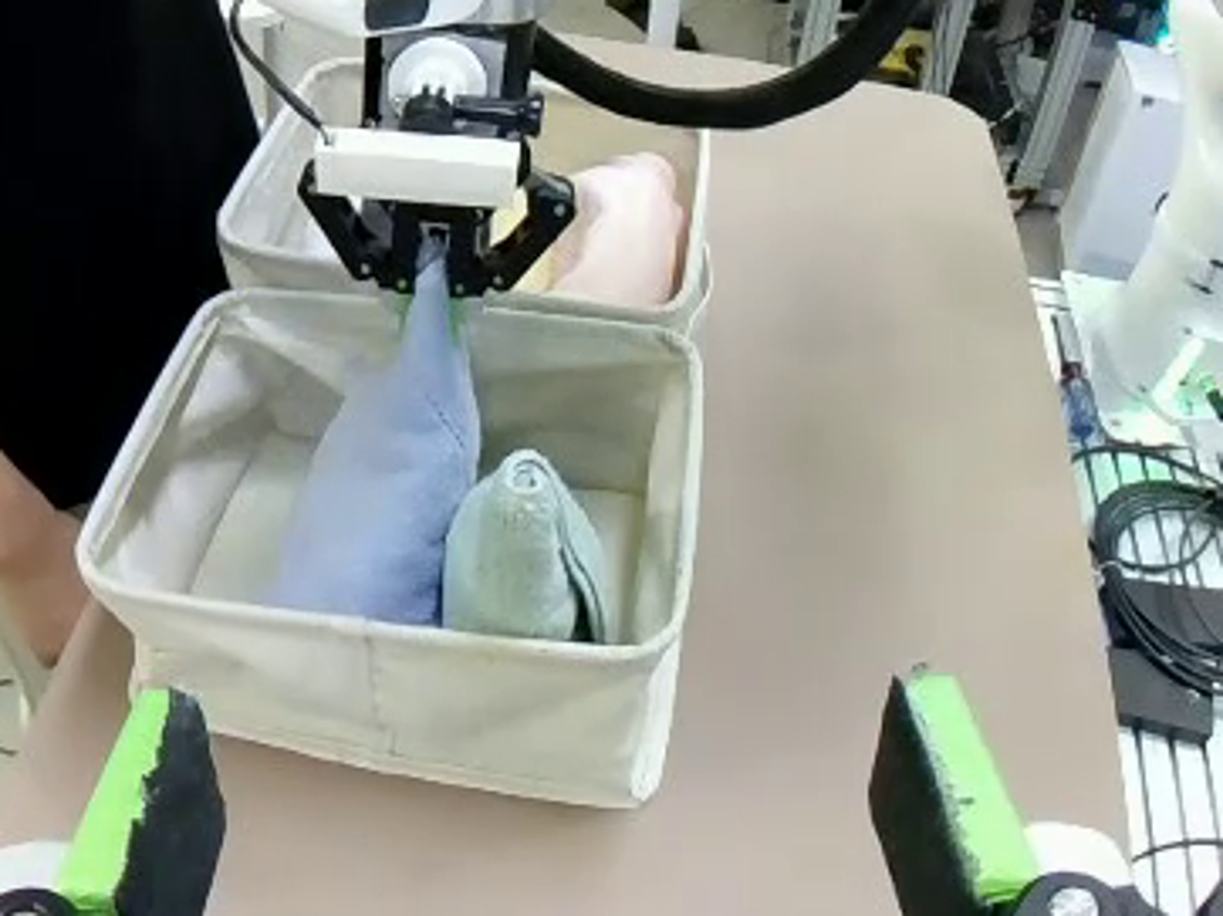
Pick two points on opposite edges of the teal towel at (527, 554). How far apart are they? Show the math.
Actual size: about 8.3 cm
Endpoints: (527, 451), (527, 637)
Size in pixels = 637 - 451 = 186 px
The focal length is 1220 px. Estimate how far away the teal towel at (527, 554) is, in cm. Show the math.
Depth = focal length * actual size / size in pixels = 1220 * 8.3 / 186 = 54.4 cm
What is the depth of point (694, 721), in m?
0.633
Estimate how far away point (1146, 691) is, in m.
0.807
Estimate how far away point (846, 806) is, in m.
0.596
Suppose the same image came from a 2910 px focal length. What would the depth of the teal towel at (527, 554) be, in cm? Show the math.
Depth = focal length * actual size / size in pixels = 2910 * 8.3 / 186 = 129.9 cm
